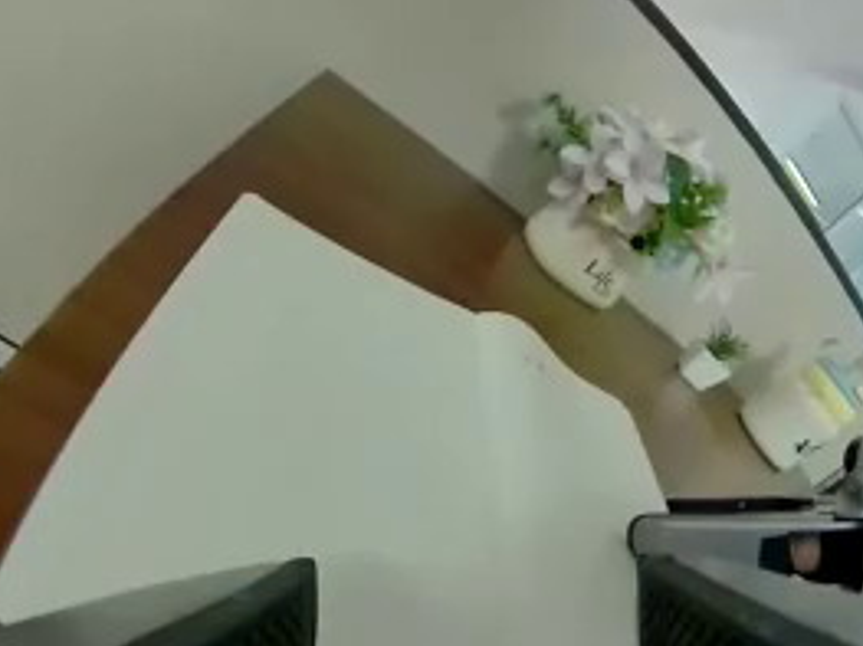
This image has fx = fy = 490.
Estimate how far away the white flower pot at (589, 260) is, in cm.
49.8
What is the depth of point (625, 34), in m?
0.456
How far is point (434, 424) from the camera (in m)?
0.201
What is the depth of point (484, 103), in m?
0.492
